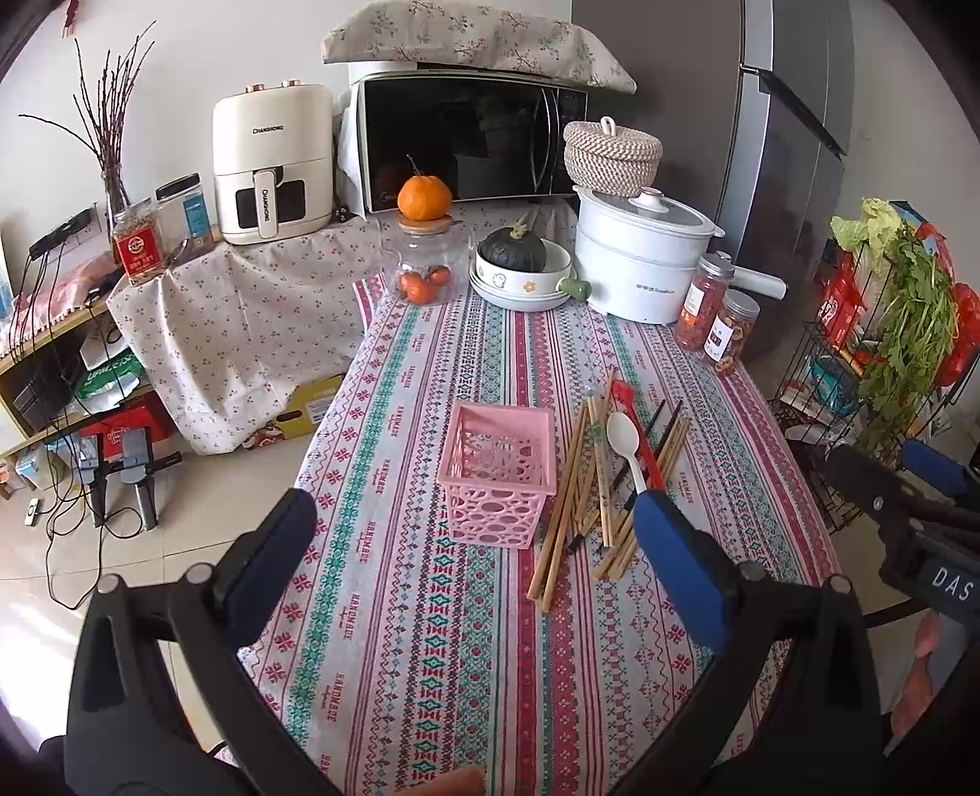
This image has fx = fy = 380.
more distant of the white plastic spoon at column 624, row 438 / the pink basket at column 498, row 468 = white plastic spoon
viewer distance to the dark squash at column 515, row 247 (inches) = 20.5
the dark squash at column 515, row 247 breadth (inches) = 3.9
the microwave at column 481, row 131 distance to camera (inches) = 22.1
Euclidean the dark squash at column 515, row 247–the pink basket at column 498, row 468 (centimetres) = 33.9
